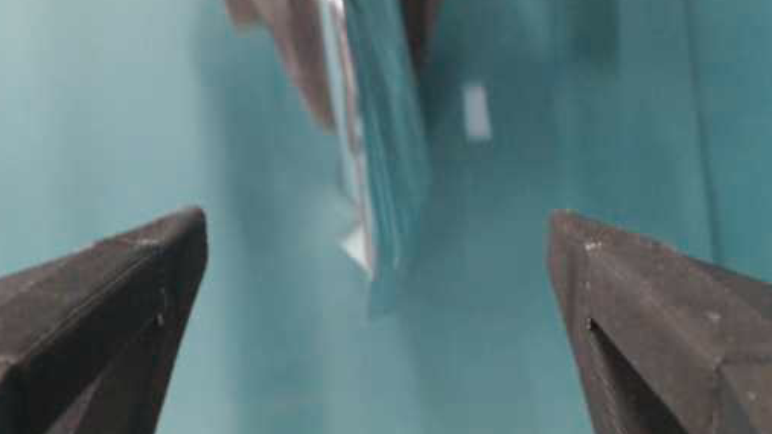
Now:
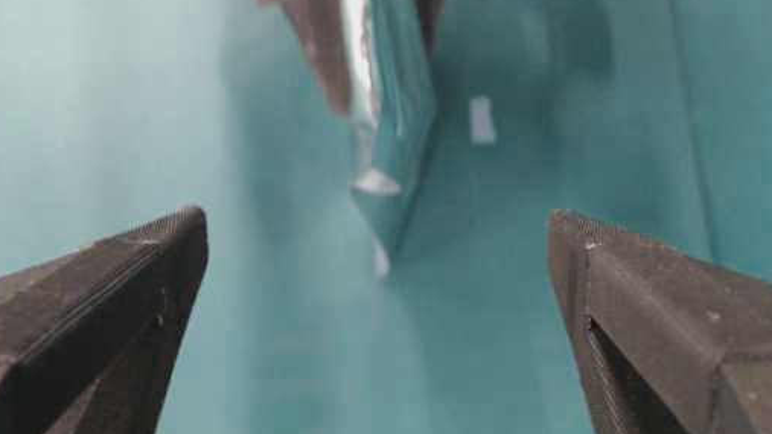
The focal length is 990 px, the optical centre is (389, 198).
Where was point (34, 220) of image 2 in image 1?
[2, 226]
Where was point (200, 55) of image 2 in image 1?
[172, 41]
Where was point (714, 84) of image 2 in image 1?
[725, 69]
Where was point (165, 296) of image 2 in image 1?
on the gripper
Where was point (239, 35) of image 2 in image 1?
[214, 18]
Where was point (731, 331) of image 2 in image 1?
on the gripper
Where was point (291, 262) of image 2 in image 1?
[276, 268]
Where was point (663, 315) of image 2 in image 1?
on the gripper
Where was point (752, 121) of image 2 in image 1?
[763, 109]
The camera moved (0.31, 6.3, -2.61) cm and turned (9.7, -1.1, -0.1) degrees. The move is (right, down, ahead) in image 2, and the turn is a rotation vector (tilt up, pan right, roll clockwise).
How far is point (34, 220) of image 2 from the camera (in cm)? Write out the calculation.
Same point in image 1: (2, 226)
Lens distortion: small
With the camera's turn undone = (2, 226) rotated by (-9.7, 1.1, 0.1) degrees = (16, 395)
Disparity in y = 395 - 220 = 175 px
Pixels from centre = 395 - 198 = 197 px
Depth = (focal length * move down - pixels from centre * move ahead) / disparity = (990 * 6.3 - 197 * (-2.61)) / 175 = (6237 - (-514.17)) / 175 = 6751.17 / 175 = 38.6 cm
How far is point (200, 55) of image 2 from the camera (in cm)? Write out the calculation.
Same point in image 1: (172, 41)
Lens distortion: small
With the camera's turn undone = (172, 41) rotated by (-9.7, 1.1, 0.1) degrees = (195, 210)
Disparity in y = 210 - 55 = 155 px
Pixels from centre = 210 - 198 = 12 px
Depth = (focal length * move down - pixels from centre * move ahead) / disparity = (990 * 6.3 - 12 * (-2.61)) / 155 = (6237 - (-31.32)) / 155 = 6268.32 / 155 = 40.4 cm
